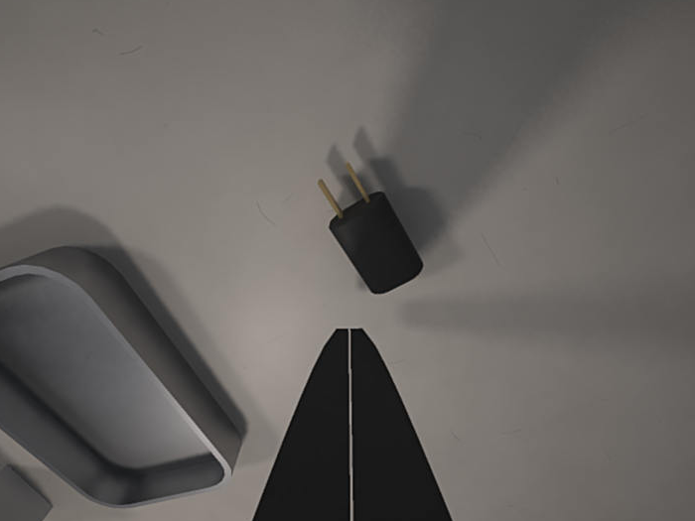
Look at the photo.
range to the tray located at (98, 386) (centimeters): 18.1
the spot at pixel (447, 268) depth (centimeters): 15.0
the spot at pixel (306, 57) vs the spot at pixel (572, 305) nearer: spot at pixel (306, 57)
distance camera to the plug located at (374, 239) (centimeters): 12.2
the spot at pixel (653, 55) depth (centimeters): 11.2
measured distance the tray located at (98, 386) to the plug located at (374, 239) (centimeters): 18.7
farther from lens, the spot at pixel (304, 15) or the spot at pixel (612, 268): spot at pixel (612, 268)
